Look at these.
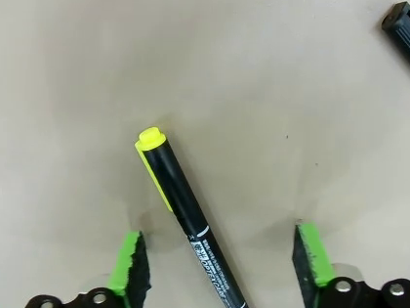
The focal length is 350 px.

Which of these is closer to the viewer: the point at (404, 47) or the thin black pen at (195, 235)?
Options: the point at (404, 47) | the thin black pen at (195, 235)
the point at (404, 47)
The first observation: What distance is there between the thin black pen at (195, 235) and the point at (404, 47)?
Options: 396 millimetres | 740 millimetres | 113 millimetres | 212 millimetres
113 millimetres
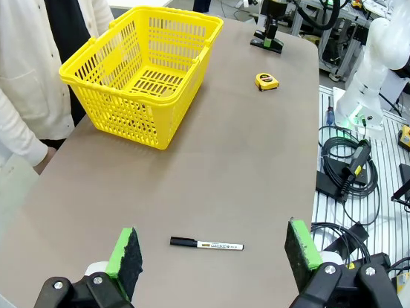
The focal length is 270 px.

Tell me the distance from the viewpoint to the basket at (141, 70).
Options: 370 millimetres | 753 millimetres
753 millimetres
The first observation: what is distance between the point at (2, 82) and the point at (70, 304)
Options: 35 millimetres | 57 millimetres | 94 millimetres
94 millimetres
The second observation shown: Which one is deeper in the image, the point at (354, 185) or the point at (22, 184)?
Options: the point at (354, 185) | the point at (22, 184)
the point at (22, 184)
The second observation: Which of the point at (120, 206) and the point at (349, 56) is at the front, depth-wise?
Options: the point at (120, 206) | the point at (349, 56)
the point at (120, 206)
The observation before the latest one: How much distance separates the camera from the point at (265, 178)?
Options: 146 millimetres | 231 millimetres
146 millimetres
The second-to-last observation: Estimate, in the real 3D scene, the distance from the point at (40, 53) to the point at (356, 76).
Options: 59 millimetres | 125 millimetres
125 millimetres
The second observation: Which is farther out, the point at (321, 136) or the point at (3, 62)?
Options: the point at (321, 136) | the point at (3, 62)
the point at (321, 136)
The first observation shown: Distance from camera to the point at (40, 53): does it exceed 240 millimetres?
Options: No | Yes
No
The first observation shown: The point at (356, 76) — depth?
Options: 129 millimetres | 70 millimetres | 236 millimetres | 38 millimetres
129 millimetres
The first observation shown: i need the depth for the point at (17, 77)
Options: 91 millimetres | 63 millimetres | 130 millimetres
130 millimetres
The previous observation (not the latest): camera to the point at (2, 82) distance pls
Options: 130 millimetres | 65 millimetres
130 millimetres
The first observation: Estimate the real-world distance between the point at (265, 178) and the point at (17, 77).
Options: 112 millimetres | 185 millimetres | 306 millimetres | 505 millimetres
112 millimetres
